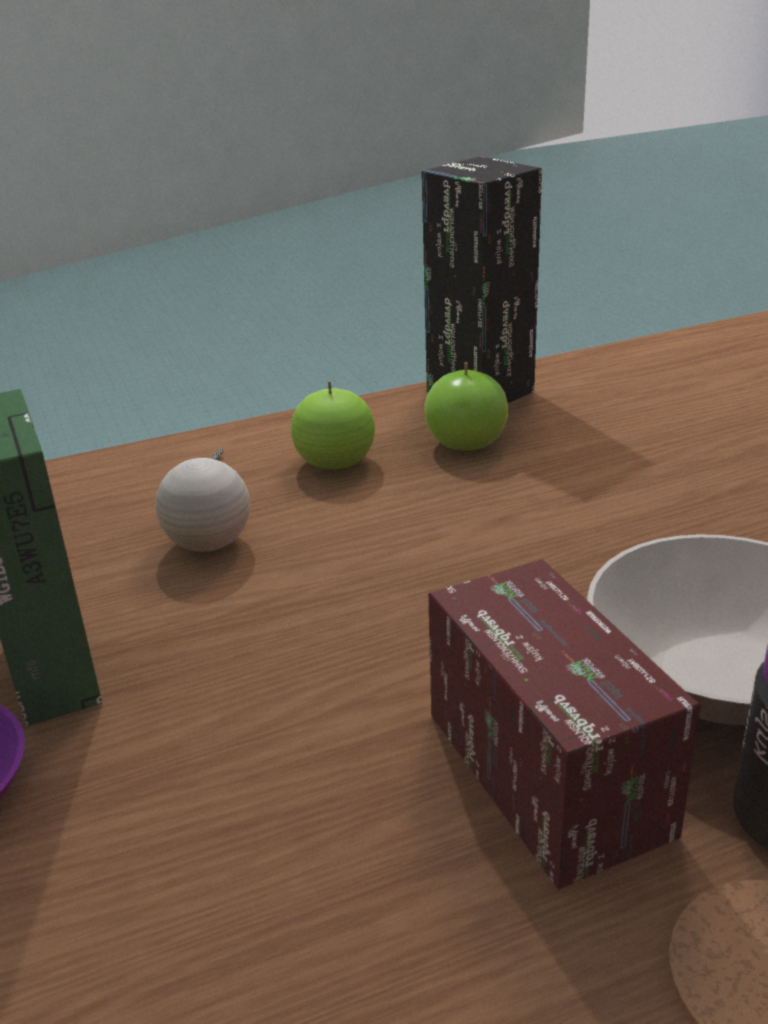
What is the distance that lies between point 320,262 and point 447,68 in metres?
1.669

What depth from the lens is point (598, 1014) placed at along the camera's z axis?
0.417m

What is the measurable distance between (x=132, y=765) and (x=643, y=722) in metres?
0.271

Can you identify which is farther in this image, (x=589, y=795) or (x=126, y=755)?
(x=126, y=755)

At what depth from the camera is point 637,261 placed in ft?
12.484

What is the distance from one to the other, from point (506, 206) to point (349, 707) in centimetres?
44.1

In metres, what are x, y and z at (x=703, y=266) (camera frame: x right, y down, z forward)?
(1.149, -0.883, 3.724)

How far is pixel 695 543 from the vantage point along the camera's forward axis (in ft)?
2.065

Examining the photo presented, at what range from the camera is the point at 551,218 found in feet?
14.256

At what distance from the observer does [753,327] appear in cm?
104.3

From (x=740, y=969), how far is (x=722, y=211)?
171.14 inches

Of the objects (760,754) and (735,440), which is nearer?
(760,754)

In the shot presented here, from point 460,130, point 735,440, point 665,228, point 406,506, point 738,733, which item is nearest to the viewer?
point 738,733

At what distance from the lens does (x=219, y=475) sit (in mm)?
697

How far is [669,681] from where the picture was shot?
0.461 m

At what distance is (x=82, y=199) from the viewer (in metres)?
4.020

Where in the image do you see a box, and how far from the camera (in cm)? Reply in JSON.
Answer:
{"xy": [560, 719], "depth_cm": 44.3}

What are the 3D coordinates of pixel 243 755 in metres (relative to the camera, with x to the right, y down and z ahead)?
(-0.075, 0.130, 0.552)
